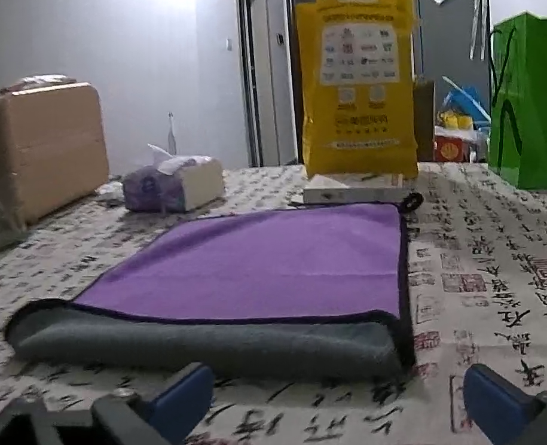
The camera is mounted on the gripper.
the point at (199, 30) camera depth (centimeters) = 292
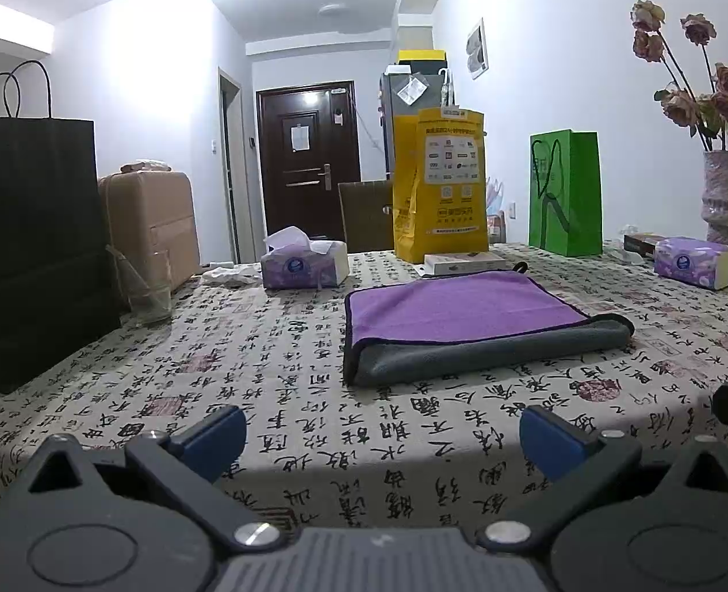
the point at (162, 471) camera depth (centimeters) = 7
